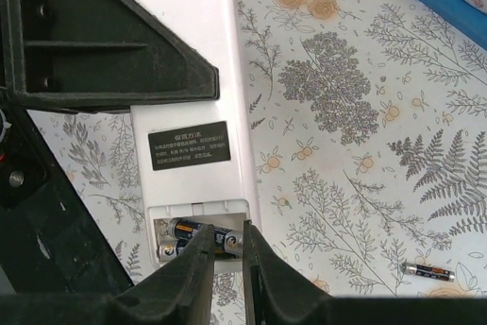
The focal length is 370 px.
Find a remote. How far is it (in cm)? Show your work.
Pixel: (193, 133)
Edge pixels: (133, 125), (248, 112)
Apparent size = √((248 − 133)² + (125 − 112)²) = 116 px
True size ≈ 5.2 cm
Depth = focal length × true size / apparent size = 370 × 5.2 / 116 = 16.6 cm
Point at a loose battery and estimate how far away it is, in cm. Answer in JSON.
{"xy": [428, 270], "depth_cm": 33.5}
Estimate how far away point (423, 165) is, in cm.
36.0
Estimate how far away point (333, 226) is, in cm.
36.6
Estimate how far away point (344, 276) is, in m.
0.356
